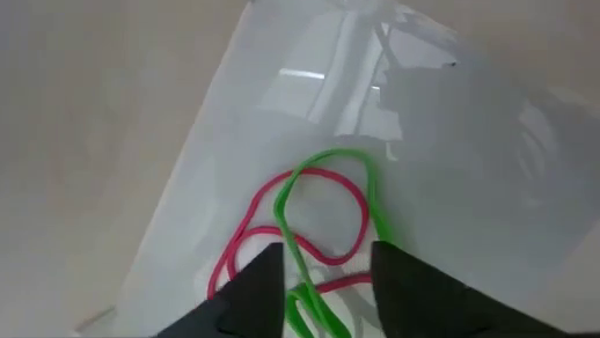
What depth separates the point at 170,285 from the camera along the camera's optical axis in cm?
14.9

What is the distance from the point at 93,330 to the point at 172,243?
0.168ft

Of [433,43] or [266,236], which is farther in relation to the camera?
[266,236]

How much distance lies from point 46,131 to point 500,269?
0.130 metres

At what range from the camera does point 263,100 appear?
0.129 metres

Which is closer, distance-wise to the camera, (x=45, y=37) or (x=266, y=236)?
(x=45, y=37)

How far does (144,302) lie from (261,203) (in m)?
0.071

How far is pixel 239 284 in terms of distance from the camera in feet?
0.250

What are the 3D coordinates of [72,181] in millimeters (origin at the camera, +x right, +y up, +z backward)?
(-63, -3, -101)

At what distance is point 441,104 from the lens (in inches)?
4.47

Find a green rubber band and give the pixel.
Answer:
(321,196)

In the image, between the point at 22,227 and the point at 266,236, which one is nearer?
the point at 22,227

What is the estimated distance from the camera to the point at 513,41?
106 millimetres

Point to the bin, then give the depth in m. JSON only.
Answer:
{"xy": [473, 138], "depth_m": 0.112}

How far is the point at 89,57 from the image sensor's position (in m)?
0.086

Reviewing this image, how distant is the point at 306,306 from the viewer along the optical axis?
13.3 centimetres

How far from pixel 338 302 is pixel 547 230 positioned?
0.069m

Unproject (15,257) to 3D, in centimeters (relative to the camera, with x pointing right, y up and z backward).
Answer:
(-7.7, -2.4, -9.7)

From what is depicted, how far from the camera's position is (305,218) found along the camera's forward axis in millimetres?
130

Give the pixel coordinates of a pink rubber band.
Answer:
(243, 234)
